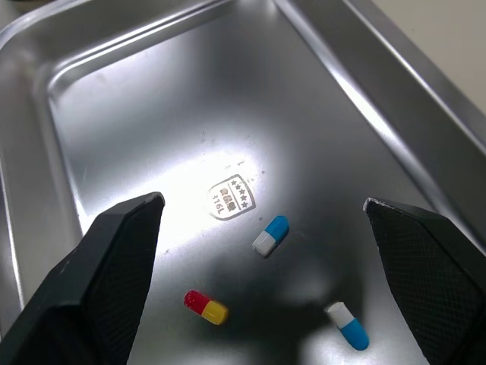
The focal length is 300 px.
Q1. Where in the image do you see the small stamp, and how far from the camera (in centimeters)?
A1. (231, 196), 14.8 centimeters

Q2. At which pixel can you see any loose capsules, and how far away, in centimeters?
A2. (271, 235), 13.5 centimeters

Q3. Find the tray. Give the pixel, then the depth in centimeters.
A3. (115, 106), 17.5 centimeters

